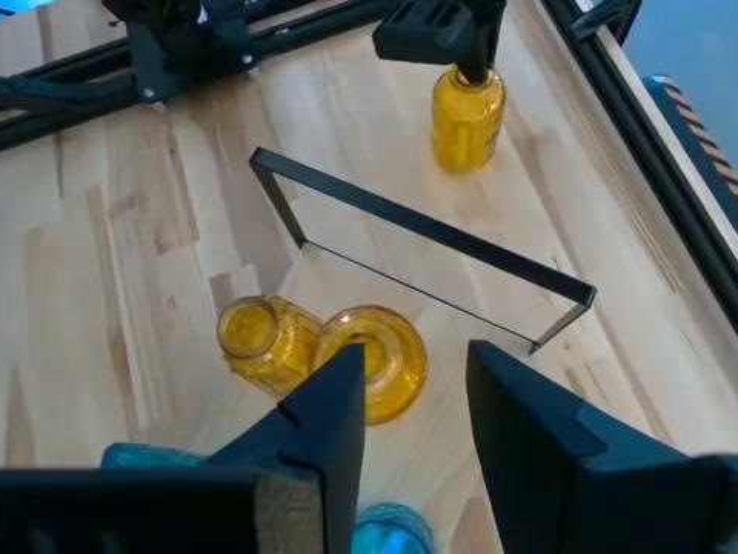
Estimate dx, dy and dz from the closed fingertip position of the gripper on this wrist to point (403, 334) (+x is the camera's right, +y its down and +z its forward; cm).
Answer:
(0.9, 1.5, 18.3)

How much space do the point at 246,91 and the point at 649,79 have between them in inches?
54.29

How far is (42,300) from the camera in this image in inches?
18.65

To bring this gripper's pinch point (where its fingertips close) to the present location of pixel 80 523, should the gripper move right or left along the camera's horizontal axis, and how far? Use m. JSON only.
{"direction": "left", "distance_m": 0.031}

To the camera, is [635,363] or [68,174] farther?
[68,174]

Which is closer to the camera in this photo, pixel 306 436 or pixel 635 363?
pixel 306 436

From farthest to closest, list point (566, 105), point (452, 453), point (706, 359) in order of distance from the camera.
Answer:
1. point (566, 105)
2. point (706, 359)
3. point (452, 453)

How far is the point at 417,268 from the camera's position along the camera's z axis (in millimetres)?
445

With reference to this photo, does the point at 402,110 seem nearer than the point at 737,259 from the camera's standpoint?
No

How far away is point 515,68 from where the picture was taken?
499 millimetres

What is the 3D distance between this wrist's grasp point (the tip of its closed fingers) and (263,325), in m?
0.189

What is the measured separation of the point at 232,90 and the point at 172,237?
6.82 inches

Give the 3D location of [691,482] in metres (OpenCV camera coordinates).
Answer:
(0.027, 0.017, 0.041)

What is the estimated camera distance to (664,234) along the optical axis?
1.415ft

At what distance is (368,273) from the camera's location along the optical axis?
0.403 metres

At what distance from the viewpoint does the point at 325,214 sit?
47.1 cm

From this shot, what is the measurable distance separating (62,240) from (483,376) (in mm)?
521

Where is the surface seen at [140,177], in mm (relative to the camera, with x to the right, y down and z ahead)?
(-232, -101, 506)

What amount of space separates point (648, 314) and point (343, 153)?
30.9 cm

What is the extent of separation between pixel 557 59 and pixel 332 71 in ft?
0.748

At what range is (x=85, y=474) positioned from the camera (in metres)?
0.035

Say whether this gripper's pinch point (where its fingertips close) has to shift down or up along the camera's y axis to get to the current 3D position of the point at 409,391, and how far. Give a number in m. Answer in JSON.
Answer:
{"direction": "down", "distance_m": 0.048}

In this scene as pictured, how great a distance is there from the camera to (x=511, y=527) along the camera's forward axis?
80 mm

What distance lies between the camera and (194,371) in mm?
437

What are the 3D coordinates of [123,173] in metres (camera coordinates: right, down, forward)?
(-0.252, -0.107, 0.510)

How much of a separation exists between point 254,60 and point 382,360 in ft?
1.227

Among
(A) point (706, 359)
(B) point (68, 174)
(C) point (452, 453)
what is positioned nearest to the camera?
(C) point (452, 453)
